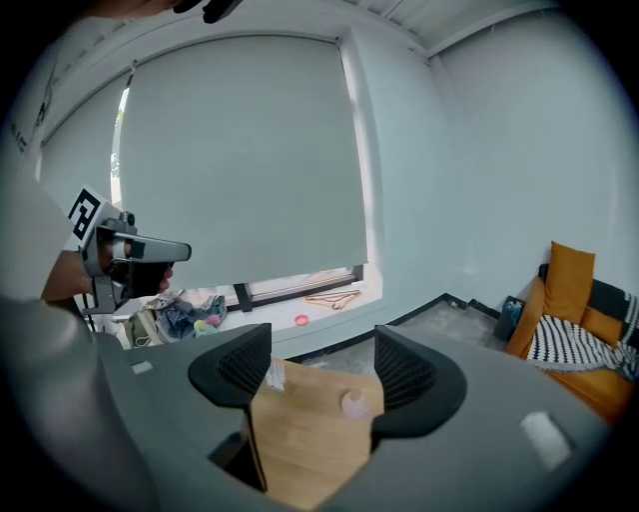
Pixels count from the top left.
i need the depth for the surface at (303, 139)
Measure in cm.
77.9 cm.
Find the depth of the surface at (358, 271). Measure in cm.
124.0 cm.
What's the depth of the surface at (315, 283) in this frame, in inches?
48.4 in.
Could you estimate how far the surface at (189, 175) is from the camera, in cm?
65.1 cm.
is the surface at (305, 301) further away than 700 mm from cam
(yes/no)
Yes.
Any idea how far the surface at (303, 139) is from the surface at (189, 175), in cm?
71.1 cm.
